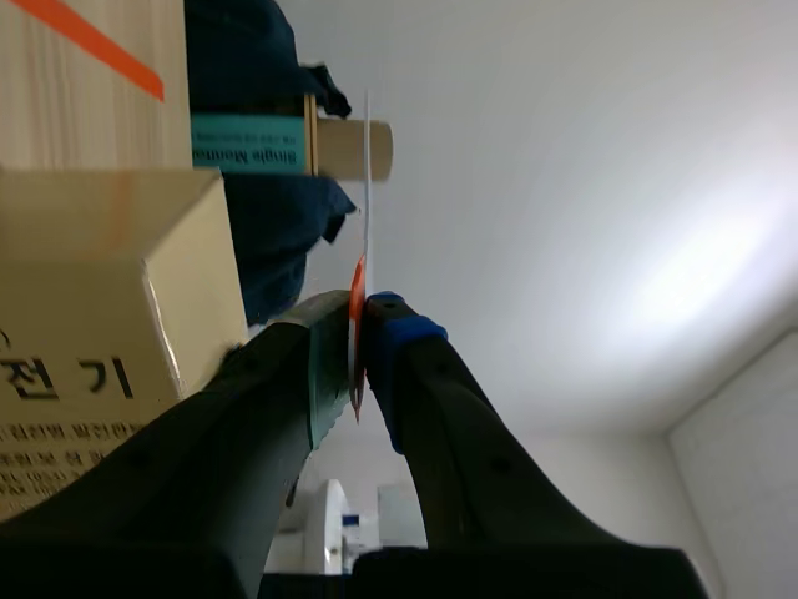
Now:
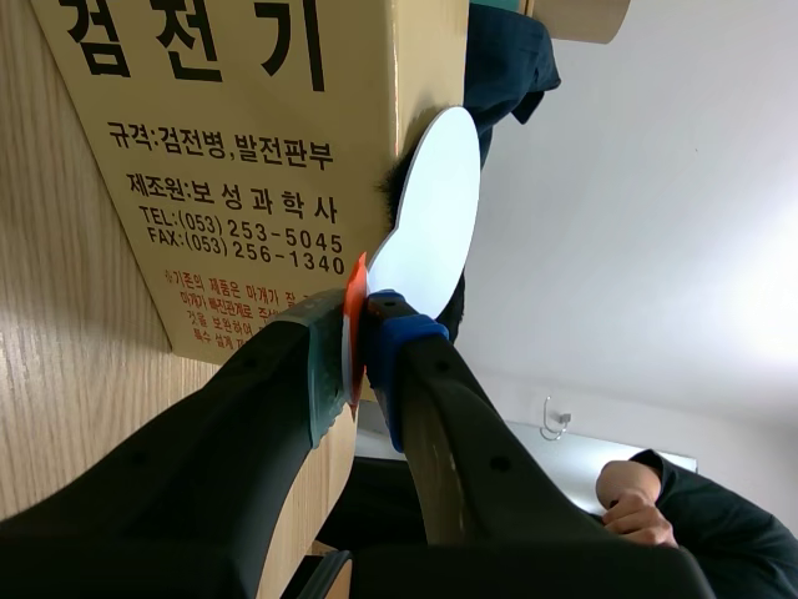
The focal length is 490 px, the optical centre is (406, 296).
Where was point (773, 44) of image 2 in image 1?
[519, 147]
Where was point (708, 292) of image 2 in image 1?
[525, 334]
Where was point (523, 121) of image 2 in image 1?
[331, 240]
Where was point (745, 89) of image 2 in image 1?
[509, 178]
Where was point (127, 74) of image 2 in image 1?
out of view
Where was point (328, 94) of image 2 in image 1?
[140, 397]
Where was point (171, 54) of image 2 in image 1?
[20, 385]
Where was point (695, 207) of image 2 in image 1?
[497, 269]
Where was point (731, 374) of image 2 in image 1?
[560, 397]
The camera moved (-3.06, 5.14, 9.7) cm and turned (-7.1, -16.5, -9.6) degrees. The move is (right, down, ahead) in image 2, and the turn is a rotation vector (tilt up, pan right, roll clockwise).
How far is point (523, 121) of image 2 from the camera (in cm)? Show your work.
In image 1: (331, 240)
Lens distortion: small
Without the rotation = (331, 240) rotated by (7.1, 16.5, 9.6) degrees = (488, 177)
Disparity in y = 177 − 121 = 56 px
Pixels from centre = 177 − 296 = -119 px
Depth = (focal length × move down − pixels from centre × move ahead) / disparity = (490 × 5.14 − (-119) × 9.7) / 56 = (2518.6 − (-1154.3)) / 56 = 3672.9 / 56 = 65.6 cm
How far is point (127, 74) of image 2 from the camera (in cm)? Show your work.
In image 1: out of view, so can't triangulate
Depth by eye ≈ 13.3 cm
